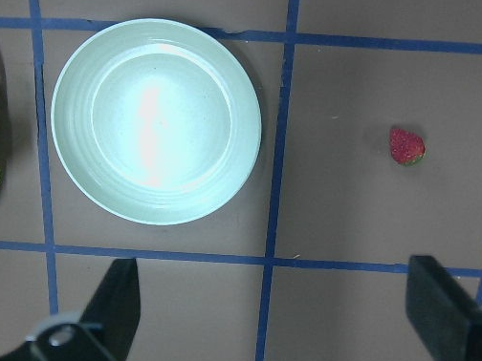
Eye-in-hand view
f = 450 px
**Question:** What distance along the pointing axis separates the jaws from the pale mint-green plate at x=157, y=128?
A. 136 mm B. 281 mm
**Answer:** B.

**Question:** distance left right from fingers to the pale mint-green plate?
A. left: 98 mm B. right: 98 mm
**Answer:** A.

